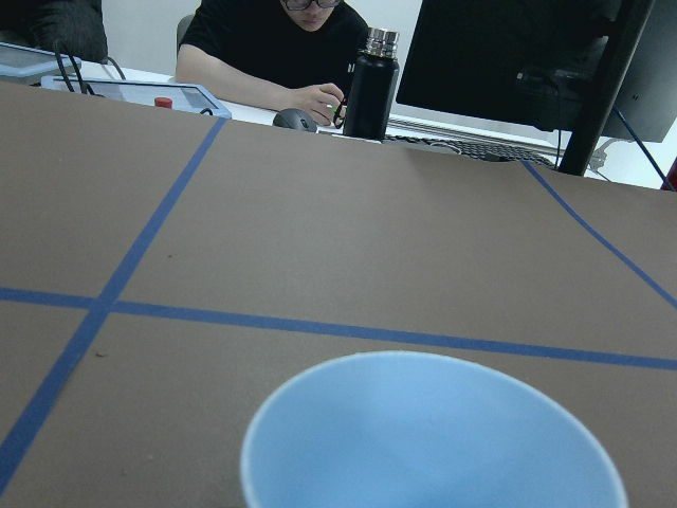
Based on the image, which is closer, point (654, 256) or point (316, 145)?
point (654, 256)

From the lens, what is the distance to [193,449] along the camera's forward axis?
19.5cm

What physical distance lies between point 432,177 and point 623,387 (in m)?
0.320

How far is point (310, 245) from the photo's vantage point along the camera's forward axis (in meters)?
0.359

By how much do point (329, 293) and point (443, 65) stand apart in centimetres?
50.8

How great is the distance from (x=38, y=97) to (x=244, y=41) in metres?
0.636

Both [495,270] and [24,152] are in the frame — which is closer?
[495,270]

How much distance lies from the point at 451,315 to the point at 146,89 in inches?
33.32

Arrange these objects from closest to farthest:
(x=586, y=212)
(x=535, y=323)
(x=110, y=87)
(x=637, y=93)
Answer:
(x=535, y=323) → (x=586, y=212) → (x=637, y=93) → (x=110, y=87)

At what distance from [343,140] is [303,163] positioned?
119 millimetres

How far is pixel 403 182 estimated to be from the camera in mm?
517

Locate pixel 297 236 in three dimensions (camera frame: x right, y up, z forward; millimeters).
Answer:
(-31, 12, 368)

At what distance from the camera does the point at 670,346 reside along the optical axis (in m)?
0.325

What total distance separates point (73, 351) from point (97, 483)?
74 mm

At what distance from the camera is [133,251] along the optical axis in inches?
12.26

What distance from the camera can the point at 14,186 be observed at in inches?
14.11

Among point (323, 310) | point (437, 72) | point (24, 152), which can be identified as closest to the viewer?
point (323, 310)

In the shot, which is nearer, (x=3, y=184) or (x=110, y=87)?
(x=3, y=184)

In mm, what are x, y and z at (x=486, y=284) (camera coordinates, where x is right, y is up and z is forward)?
(107, -23, 355)

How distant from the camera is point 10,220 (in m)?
0.317

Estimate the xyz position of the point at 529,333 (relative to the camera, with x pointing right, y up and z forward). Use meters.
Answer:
(0.121, -0.052, 0.309)

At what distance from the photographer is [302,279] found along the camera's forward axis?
31.7cm

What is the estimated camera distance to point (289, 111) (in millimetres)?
970
